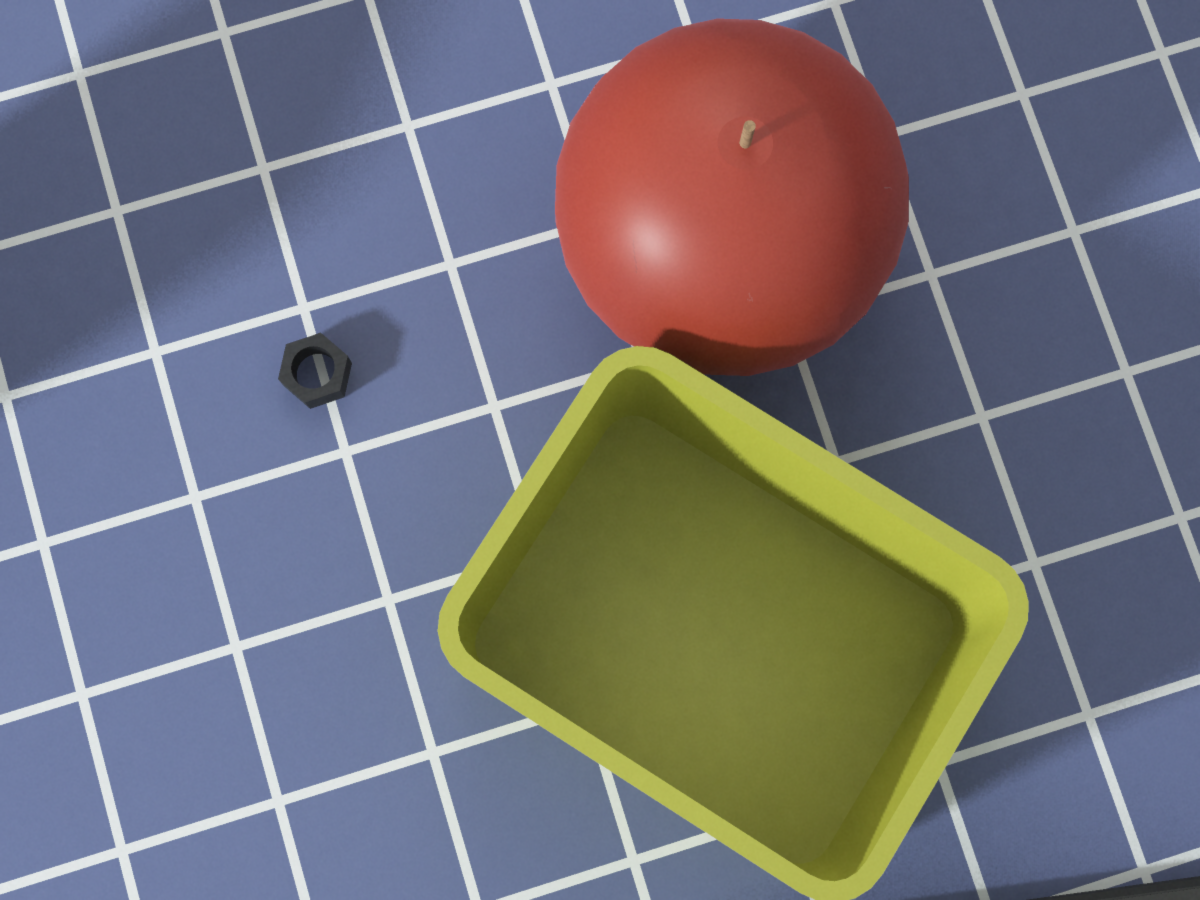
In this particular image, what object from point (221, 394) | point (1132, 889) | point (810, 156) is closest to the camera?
point (810, 156)

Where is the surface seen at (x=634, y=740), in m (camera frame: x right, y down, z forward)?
(0.009, 0.072, 0.420)

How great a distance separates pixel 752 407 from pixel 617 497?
0.07 m

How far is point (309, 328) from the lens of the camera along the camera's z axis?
0.44m

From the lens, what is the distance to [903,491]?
17.10 inches

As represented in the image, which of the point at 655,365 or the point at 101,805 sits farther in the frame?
the point at 101,805

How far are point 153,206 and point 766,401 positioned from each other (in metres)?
0.17

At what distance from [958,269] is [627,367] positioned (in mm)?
114

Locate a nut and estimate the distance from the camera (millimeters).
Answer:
[302, 352], 433 millimeters

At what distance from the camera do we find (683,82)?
1.230 ft

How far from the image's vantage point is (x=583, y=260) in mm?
391

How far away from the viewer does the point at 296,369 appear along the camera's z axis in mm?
437

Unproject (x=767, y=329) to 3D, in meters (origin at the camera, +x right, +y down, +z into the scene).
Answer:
(0.038, -0.027, 0.382)

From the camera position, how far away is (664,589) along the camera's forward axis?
42.6cm

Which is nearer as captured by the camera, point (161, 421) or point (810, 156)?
point (810, 156)

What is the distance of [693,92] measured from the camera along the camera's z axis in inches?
14.69

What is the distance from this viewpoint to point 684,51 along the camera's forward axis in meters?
0.38

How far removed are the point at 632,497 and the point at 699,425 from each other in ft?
0.11
